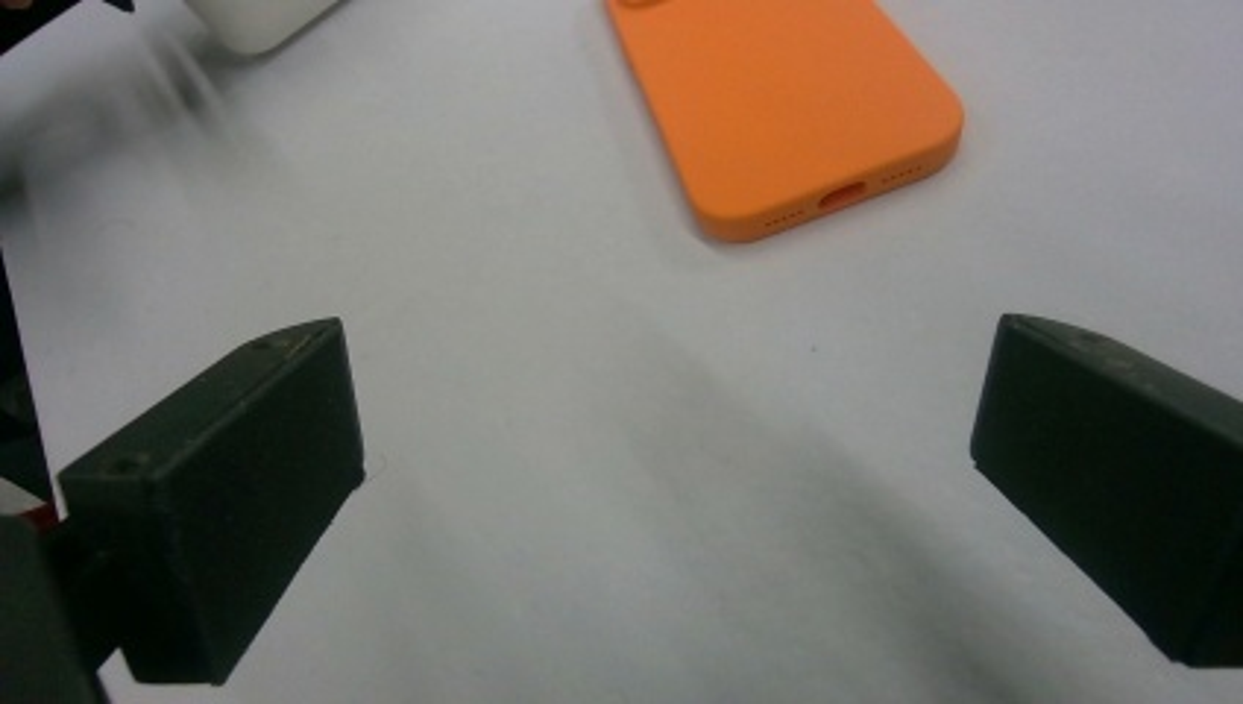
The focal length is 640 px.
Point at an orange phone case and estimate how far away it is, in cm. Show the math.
Location: (804, 107)
Endpoints: (659, 131), (902, 34)
Size in pixels = √((902 - 659)² + (131 - 34)²) = 262 px
True size ≈ 7.4 cm
Distance = focal length · true size / size in pixels = 640 · 7.4 / 262 = 18.1 cm
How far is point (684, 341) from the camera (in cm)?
16.2
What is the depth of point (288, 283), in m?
0.220
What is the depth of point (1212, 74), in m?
0.157
